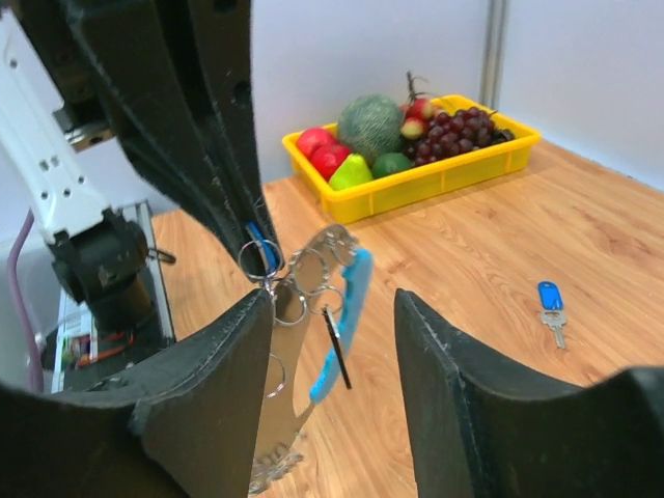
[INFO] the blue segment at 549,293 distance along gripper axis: 20 centimetres.
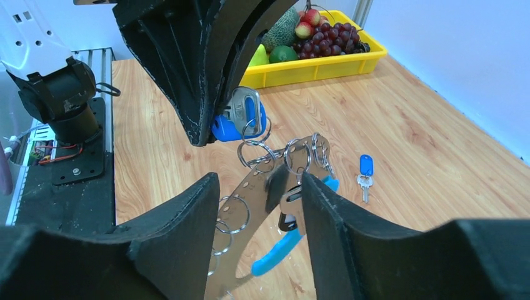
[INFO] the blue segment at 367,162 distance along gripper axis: 20 centimetres.
